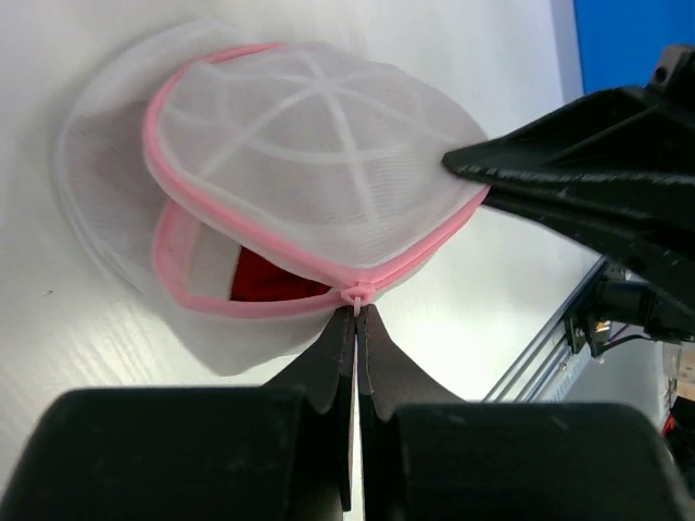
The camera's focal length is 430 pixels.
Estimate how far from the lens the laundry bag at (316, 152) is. 0.160 meters, roughly.
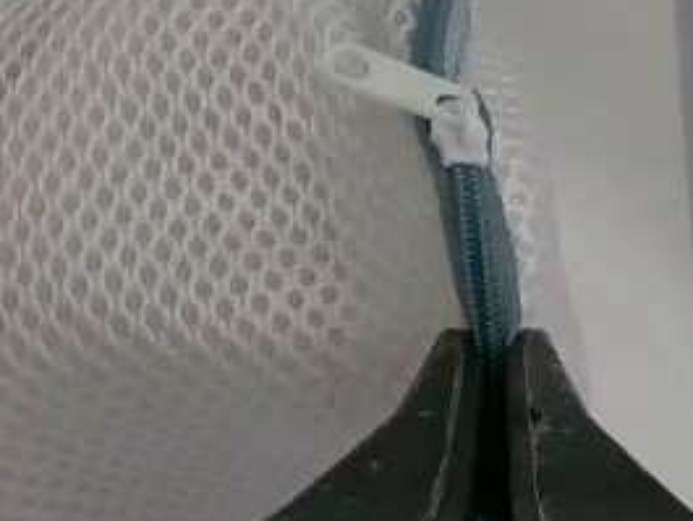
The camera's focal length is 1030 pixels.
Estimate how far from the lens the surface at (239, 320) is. 0.151 meters, roughly.
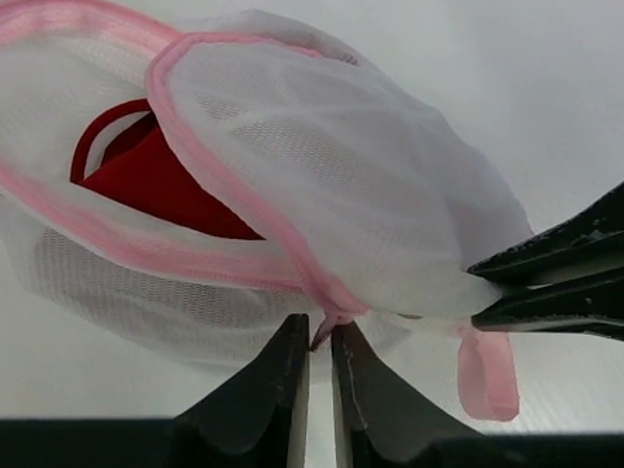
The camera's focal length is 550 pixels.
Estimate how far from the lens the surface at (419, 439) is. 0.068 meters, roughly.
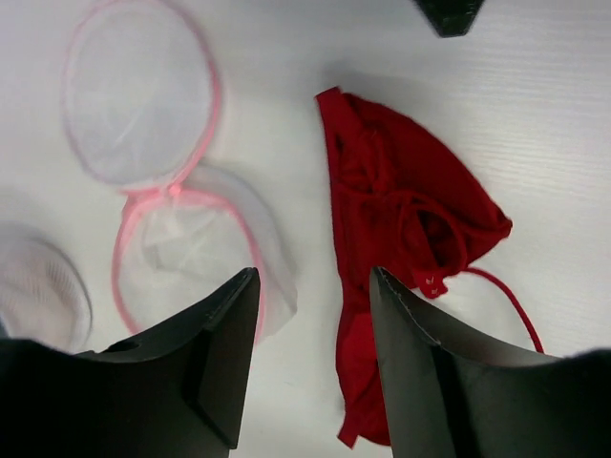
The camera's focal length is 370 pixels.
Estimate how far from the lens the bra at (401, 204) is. 0.267 meters, roughly.
